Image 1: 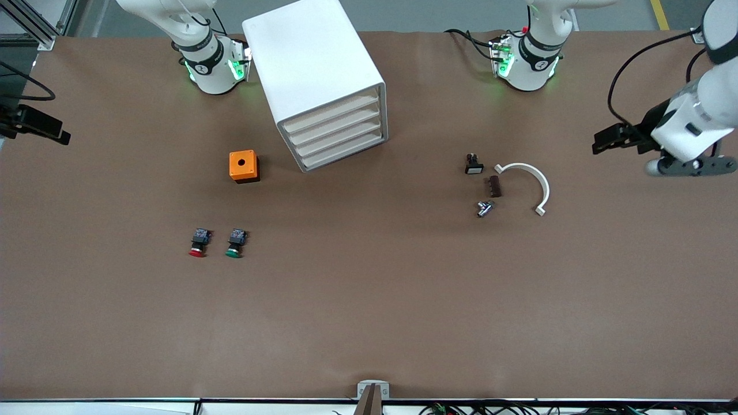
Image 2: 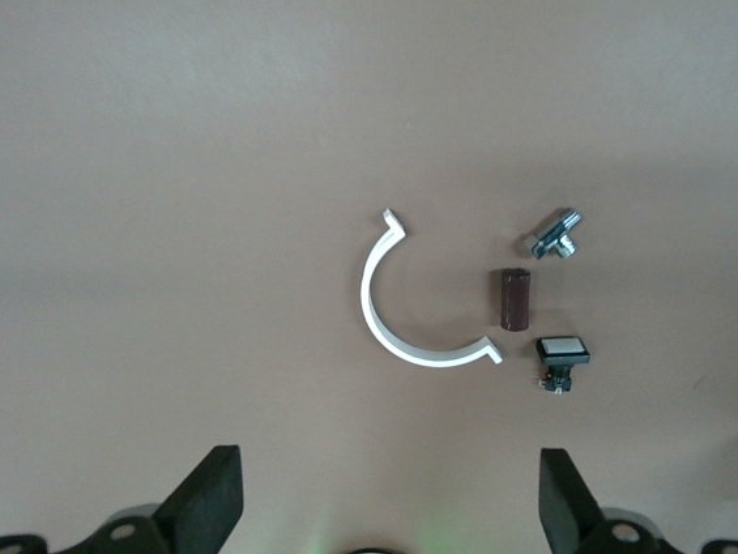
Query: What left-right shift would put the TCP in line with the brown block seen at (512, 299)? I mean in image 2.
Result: Around 4.0 in right.
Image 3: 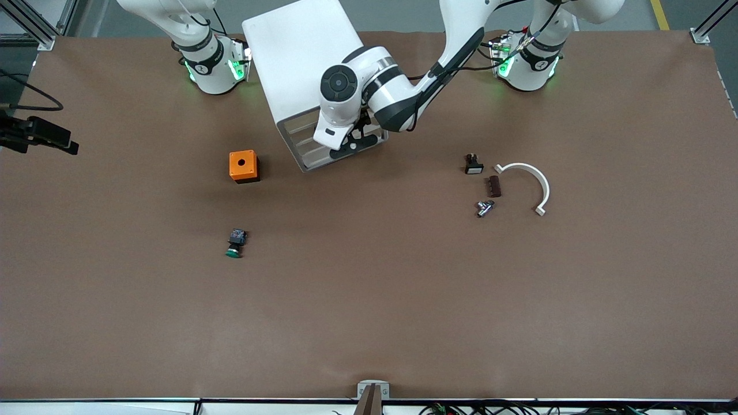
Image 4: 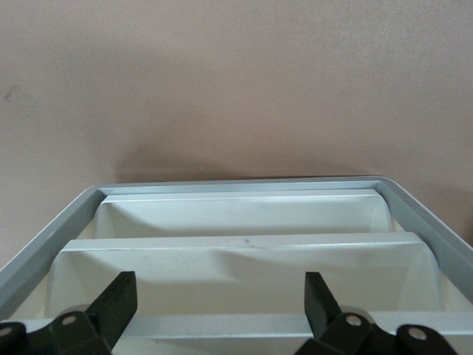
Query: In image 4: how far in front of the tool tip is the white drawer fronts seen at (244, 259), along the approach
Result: Approximately 1.2 in.
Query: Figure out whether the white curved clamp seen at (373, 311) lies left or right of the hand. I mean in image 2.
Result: I'm going with left.
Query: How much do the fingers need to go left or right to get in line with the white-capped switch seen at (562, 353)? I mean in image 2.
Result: Around 6.2 in right.
